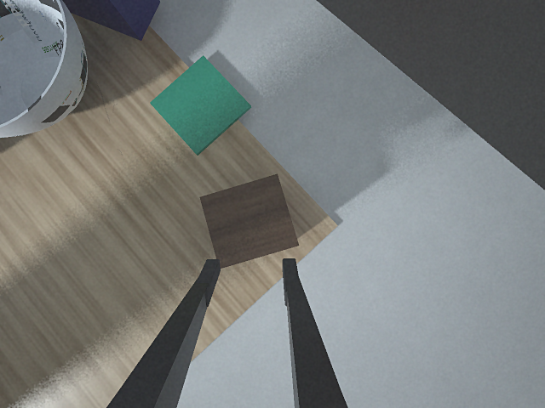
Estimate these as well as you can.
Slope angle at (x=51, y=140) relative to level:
0 degrees
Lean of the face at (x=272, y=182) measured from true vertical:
90 degrees
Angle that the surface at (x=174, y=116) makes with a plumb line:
90 degrees
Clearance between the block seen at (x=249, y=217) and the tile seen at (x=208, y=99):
1.6 inches
